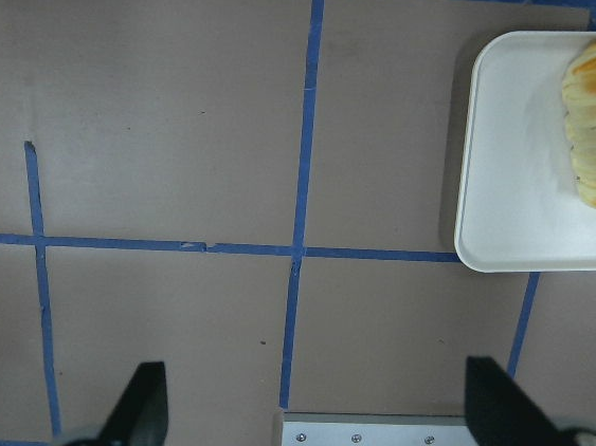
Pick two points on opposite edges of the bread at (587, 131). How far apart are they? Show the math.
Physical size ≈ 13.7 cm
Edges: (587, 47), (587, 204)
Size in the image = 204 − 47 = 157 px
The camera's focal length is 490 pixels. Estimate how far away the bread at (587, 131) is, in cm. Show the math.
Distance = focal length × physical size ÷ size in the image = 490 × 13.7 ÷ 157 = 42.8 cm
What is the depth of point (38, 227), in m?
0.46
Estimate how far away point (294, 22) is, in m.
0.41
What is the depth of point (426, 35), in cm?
41.6
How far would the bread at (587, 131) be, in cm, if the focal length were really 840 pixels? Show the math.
Distance = focal length × physical size ÷ size in the image = 840 × 13.7 ÷ 157 = 73.3 cm
